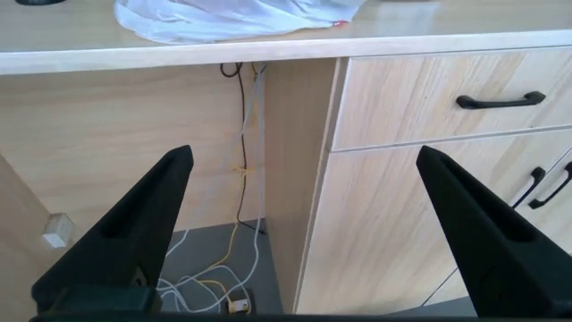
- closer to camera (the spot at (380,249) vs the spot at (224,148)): The spot at (380,249)
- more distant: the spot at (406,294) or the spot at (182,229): The spot at (182,229)
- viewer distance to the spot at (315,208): 47.8 centimeters
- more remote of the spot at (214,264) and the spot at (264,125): The spot at (214,264)
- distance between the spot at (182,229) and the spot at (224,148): 45.0 centimeters
